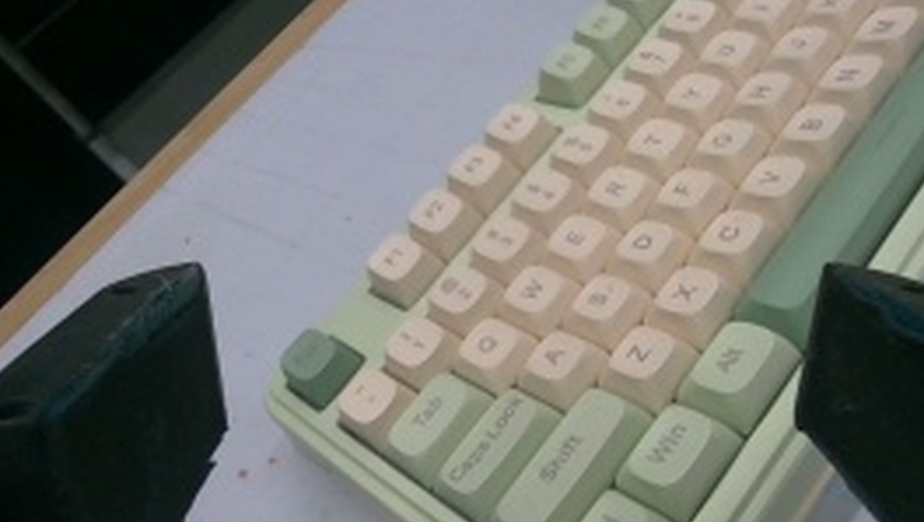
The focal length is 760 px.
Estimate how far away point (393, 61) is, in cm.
38.8
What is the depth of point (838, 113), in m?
0.186
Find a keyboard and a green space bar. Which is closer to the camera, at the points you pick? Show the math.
Keyboard: pixel (785, 113), depth ≈ 19.9 cm
Green space bar: pixel (855, 208), depth ≈ 17.0 cm
Depths: 17.0 < 19.9
Closer: green space bar
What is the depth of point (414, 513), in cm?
18.2
